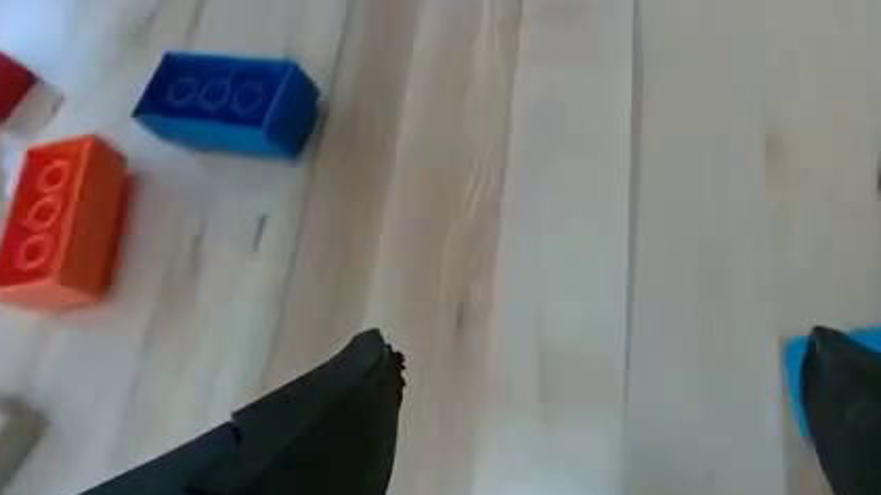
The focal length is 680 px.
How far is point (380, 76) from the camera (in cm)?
27.1
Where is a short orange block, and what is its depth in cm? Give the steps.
Position in the image: (53, 271)
Endpoints: (40, 309), (92, 137)
Size in the image = √((92 − 40)² + (309 − 137)²) = 180 px
Physical size ≈ 6.8 cm
Distance from the camera = focal length × physical size / size in the image = 680 × 6.8 / 180 = 25.7 cm
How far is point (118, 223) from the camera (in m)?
0.270
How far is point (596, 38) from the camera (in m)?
0.254
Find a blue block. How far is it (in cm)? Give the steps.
Position in the image: (221, 103)
Endpoints: (143, 94), (318, 112)
Size in the image = √((318 − 143)² + (112 − 94)²) = 176 px
Physical size ≈ 7.0 cm
Distance from the camera = focal length × physical size / size in the image = 680 × 7.0 / 176 = 27.0 cm
